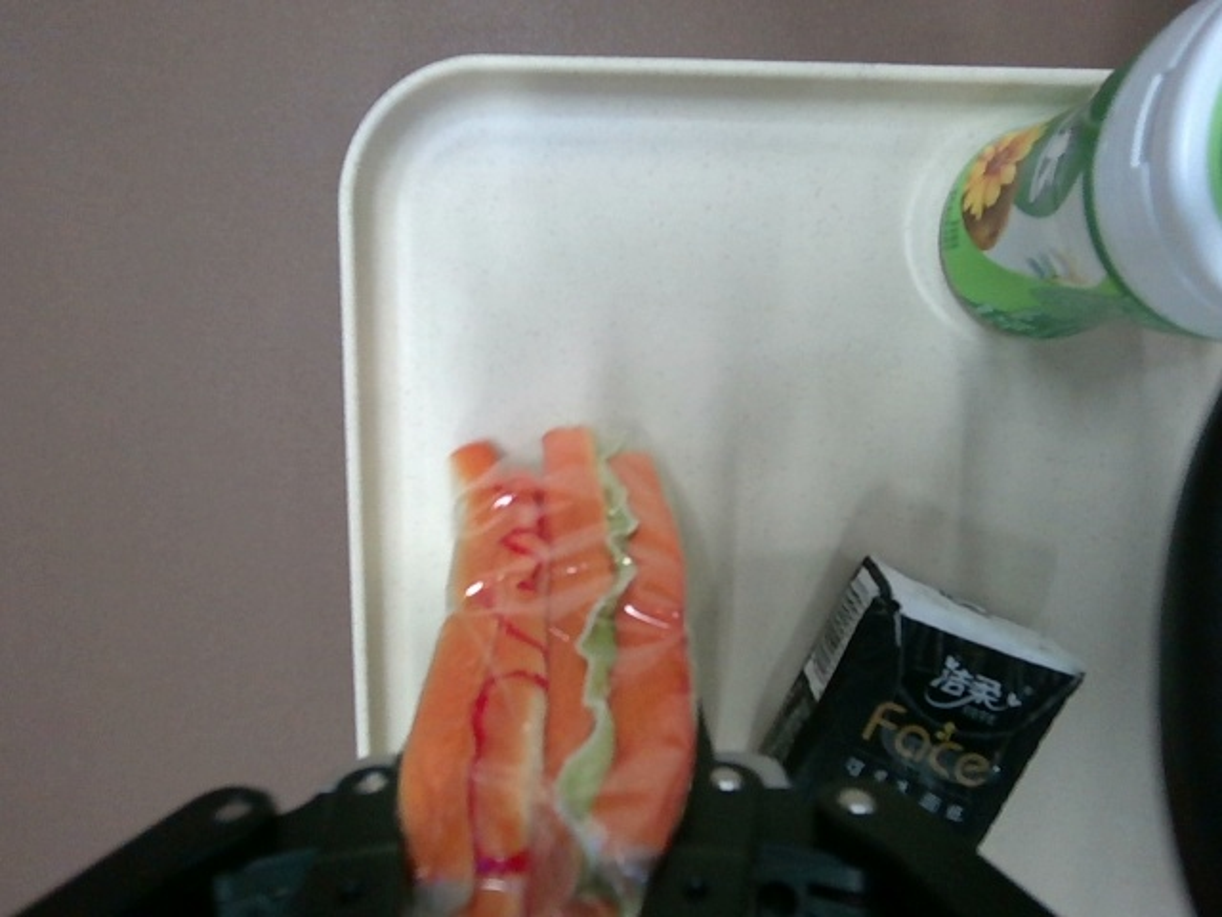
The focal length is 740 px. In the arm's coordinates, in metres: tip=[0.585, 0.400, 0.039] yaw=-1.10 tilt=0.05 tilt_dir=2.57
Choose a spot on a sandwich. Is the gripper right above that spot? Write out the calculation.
Sandwich: pixel (552, 648)
Where the gripper would land: (573, 712)
Offset right in the picture ≈ 0.000 m
Offset up in the picture ≈ 0.025 m
Picture right, in the arm's axes = (cos(yaw), sin(yaw)) = (cos(-1.10), sin(-1.10)) = (0.454, -0.891)
Picture up, in the arm's axes = (-sin(yaw), cos(yaw)) = (0.891, 0.454)
Move = offset right * picture right + offset up * picture up = 0.000 * (0.454, -0.891) + 0.025 * (0.891, 0.454) = (0.022, 0.011) m
Target = tip + move = (0.585, 0.400) + (0.022, 0.011) = (0.607, 0.411) m
Length of the move = sqrt(0.022^2 + 0.011^2) = 0.025 m
Lined up (within 0.02 m)? 0.025 >= 0.02, so no
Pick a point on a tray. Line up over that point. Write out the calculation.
Tray: pixel (571, 228)
Where the gripper would land: (573, 712)
Offset right in the picture ≈ -0.001 m
Offset up in the picture ≈ 0.105 m
Picture right, in the arm's axes = (cos(yaw), sin(yaw)) = (cos(-1.10), sin(-1.10)) = (0.454, -0.891)
Picture up, in the arm's axes = (-sin(yaw), cos(yaw)) = (0.891, 0.454)
Move = offset right * picture right + offset up * picture up = -0.001 * (0.454, -0.891) + 0.105 * (0.891, 0.454) = (0.093, 0.049) m
Target = tip + move = (0.585, 0.400) + (0.093, 0.049) = (0.678, 0.449) m
Length of the move = sqrt(0.093^2 + 0.049^2) = 0.105 m
Lined up before the move (within 0.02 m)? 0.105 >= 0.02, so no
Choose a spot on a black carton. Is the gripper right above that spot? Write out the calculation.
Black carton: pixel (934, 711)
Where the gripper would land: (573, 712)
Offset right in the picture ≈ 0.080 m
Offset up in the picture ≈ -0.007 m
Picture right, in the arm's axes = (cos(yaw), sin(yaw)) = (cos(-1.10), sin(-1.10)) = (0.454, -0.891)
Picture up, in the arm's axes = (-sin(yaw), cos(yaw)) = (0.891, 0.454)
Move = offset right * picture right + offset up * picture up = 0.080 * (0.454, -0.891) + (-0.007) * (0.891, 0.454) = (0.030, -0.074) m
Target = tip + move = (0.585, 0.400) + (0.030, -0.074) = (0.615, 0.326) m
Length of the move = sqrt(0.030^2 + (-0.074)^2) = 0.080 m
Lined up (within 0.02 m)? 0.080 >= 0.02, so no
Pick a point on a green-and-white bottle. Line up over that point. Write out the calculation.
Green-and-white bottle: pixel (1108, 201)
Where the gripper would land: (573, 712)
Offset right in the picture ≈ 0.089 m
Offset up in the picture ≈ 0.097 m
Picture right, in the arm's axes = (cos(yaw), sin(yaw)) = (cos(-1.10), sin(-1.10)) = (0.454, -0.891)
Picture up, in the arm's axes = (-sin(yaw), cos(yaw)) = (0.891, 0.454)
Move = offset right * picture right + offset up * picture up = 0.089 * (0.454, -0.891) + 0.097 * (0.891, 0.454) = (0.127, -0.035) m
Target = tip + move = (0.585, 0.400) + (0.127, -0.035) = (0.712, 0.365) m
Length of the move = sqrt(0.127^2 + (-0.035)^2) = 0.132 m
Lined up before the move (within 0.02 m)? 0.132 >= 0.02, so no
